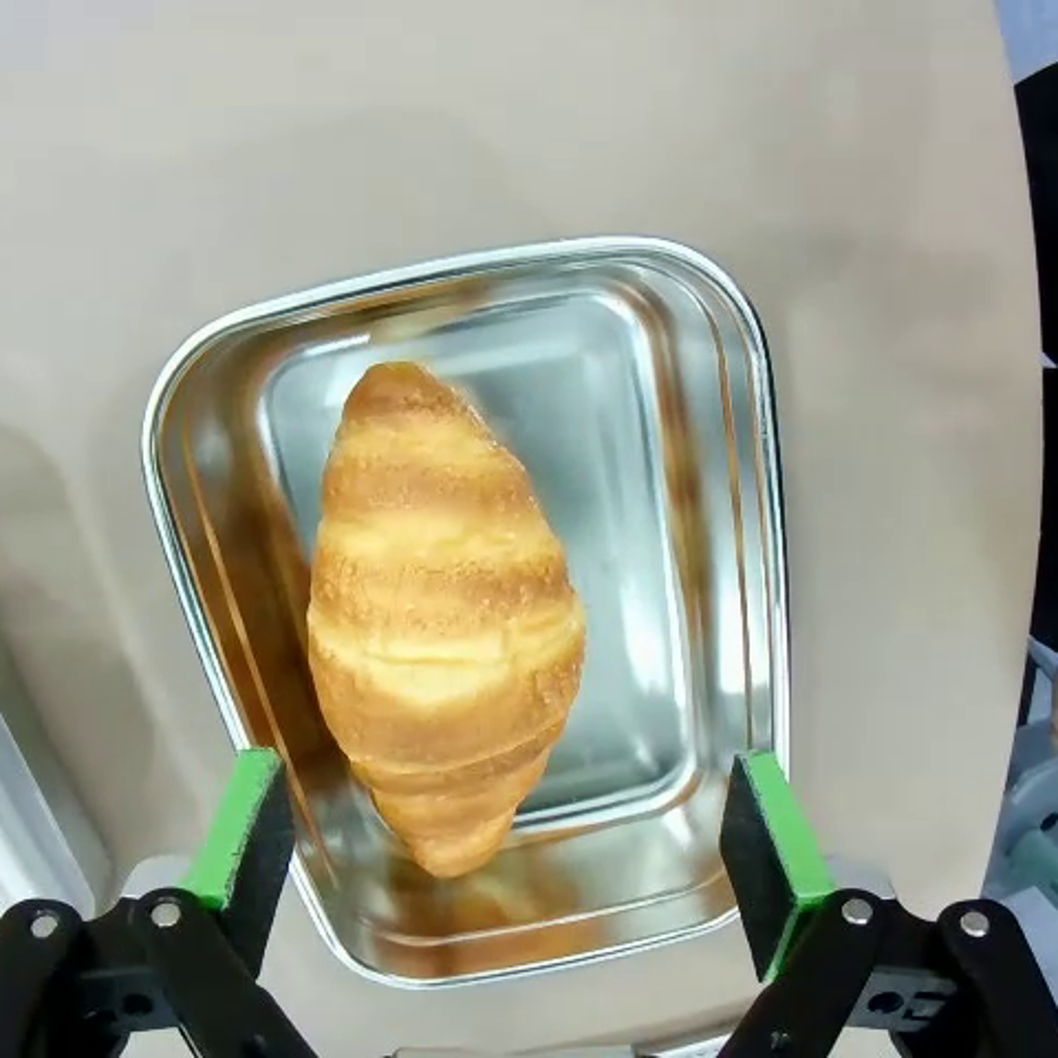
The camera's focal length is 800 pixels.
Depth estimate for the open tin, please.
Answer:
21.4 cm
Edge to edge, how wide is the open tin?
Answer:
12.8 cm
